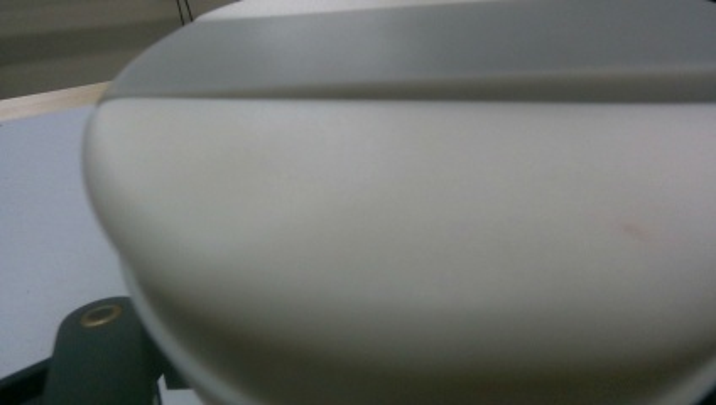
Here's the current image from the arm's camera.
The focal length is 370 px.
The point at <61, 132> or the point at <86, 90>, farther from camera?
The point at <86, 90>, I'd say.
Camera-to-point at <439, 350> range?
Maybe 5.5 centimetres.
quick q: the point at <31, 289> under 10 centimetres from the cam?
no
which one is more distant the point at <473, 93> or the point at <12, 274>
Looks like the point at <12, 274>.
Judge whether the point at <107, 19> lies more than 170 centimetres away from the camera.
no
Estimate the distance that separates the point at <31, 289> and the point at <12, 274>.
Estimated: 1.6 centimetres.
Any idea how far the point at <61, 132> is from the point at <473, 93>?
27.9 centimetres or so.
